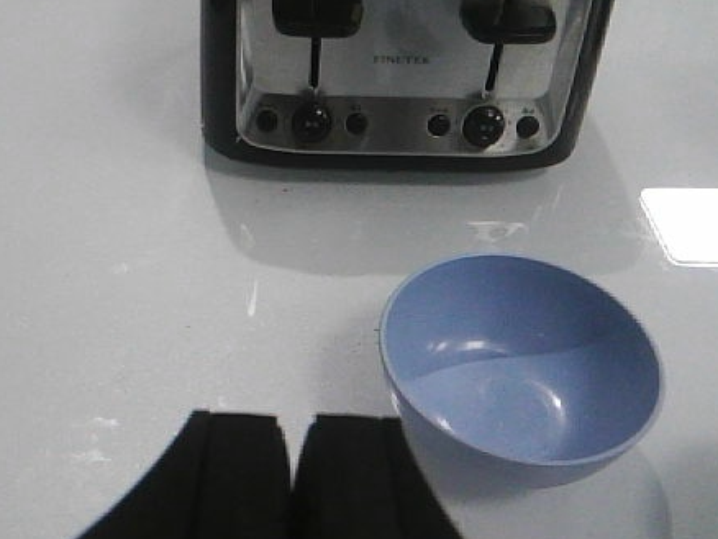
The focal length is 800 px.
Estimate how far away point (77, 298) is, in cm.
48.2
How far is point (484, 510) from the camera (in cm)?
39.1
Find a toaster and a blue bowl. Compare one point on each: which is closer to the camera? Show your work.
Toaster: pixel (390, 48), depth ≈ 50.5 cm
Blue bowl: pixel (515, 362), depth ≈ 44.6 cm
Compare the depths: 44.6 < 50.5
Answer: blue bowl
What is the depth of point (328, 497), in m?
0.10
